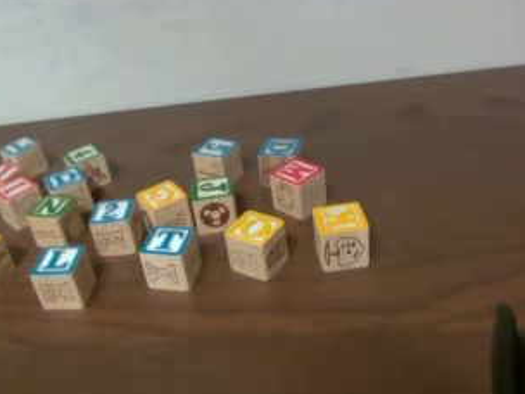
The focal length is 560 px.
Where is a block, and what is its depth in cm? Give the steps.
Pixel: (254, 234)
Edges: (224, 236), (288, 253)
Span in the image = sqrt((288 - 224)^2 + (253 - 236)^2) = 66 px
Actual span ≈ 4.4 cm
Distance = focal length * actual span / span in the image = 560 * 4.4 / 66 = 37.3 cm
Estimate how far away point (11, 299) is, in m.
0.39
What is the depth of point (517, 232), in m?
0.36
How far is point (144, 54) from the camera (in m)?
0.61
